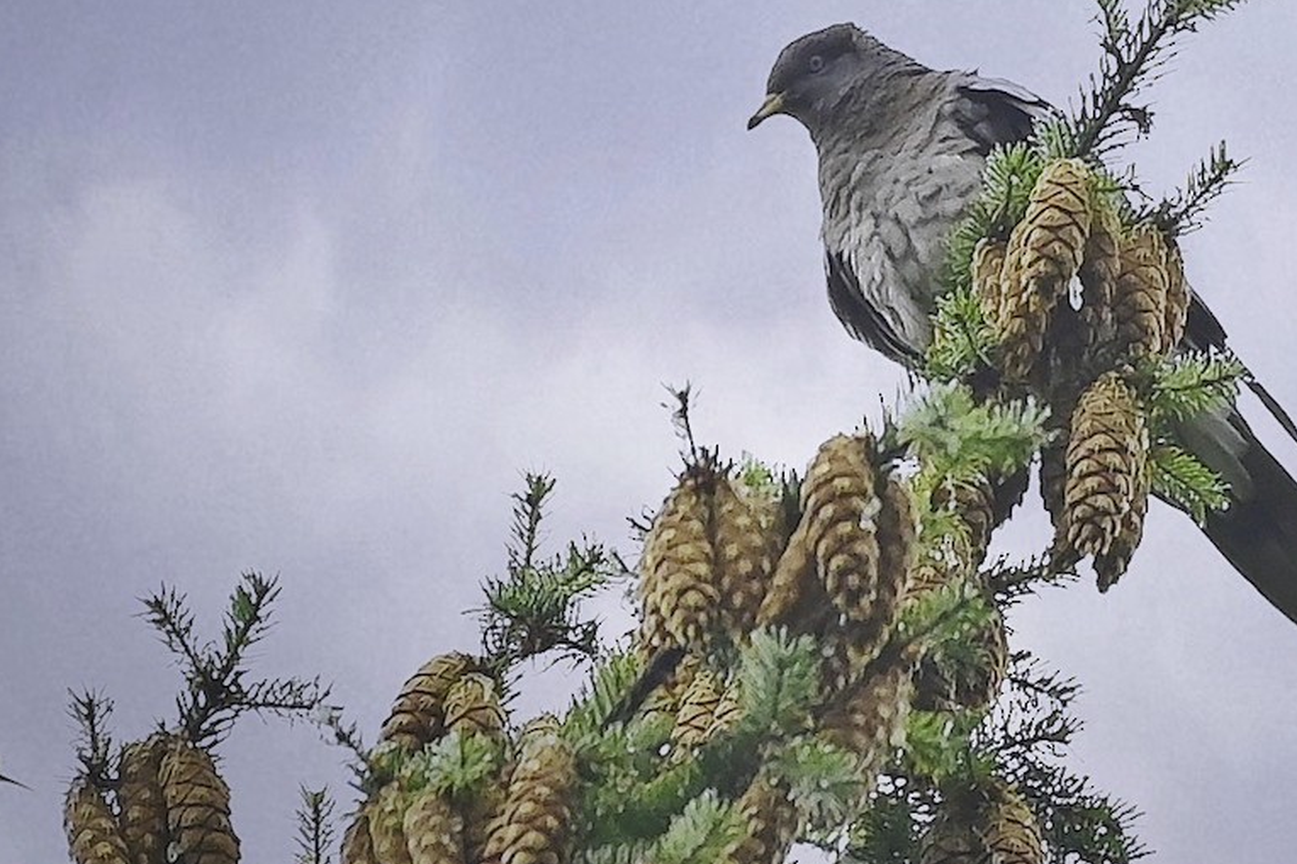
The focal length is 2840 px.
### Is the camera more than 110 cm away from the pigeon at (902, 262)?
Yes

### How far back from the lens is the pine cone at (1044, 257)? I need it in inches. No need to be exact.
38

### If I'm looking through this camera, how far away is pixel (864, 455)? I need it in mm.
857

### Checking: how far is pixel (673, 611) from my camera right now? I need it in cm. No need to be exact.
85

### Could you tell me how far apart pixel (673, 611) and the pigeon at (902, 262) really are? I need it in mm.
567

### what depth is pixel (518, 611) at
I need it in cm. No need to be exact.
101

